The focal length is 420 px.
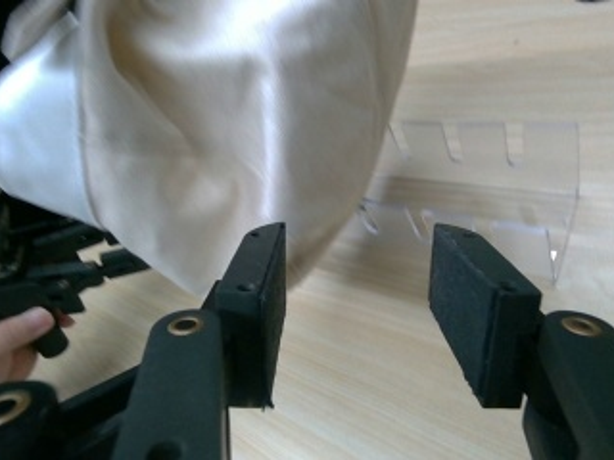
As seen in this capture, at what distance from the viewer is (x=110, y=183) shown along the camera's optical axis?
152mm

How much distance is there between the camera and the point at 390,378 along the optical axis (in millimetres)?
268

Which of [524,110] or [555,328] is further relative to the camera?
[524,110]

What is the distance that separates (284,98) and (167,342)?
102 millimetres

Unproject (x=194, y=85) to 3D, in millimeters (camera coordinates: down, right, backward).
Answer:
(-51, -40, -149)

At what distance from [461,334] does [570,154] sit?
0.677 ft

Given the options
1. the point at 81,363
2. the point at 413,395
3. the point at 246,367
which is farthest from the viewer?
the point at 81,363

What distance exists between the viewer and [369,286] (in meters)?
0.31

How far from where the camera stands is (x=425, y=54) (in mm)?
395

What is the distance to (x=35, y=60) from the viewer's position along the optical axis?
13.7 cm

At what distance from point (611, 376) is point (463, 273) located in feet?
0.10

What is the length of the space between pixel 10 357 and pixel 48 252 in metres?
0.08

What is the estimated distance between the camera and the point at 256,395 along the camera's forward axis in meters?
0.08

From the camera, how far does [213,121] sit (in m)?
0.16

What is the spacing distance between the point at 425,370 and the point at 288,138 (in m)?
0.18

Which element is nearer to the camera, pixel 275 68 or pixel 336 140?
pixel 275 68

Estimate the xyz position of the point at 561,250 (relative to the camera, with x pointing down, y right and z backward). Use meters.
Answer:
(0.012, 0.158, -0.251)

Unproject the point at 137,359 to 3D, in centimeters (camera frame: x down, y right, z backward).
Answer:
(12.2, -15.9, -39.6)

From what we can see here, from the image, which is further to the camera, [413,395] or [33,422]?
[413,395]

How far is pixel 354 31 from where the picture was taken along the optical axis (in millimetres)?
147

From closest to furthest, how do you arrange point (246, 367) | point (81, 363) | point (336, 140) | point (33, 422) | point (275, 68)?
point (33, 422) < point (246, 367) < point (275, 68) < point (336, 140) < point (81, 363)

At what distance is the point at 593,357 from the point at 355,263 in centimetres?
26.6

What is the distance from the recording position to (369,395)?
0.886 ft
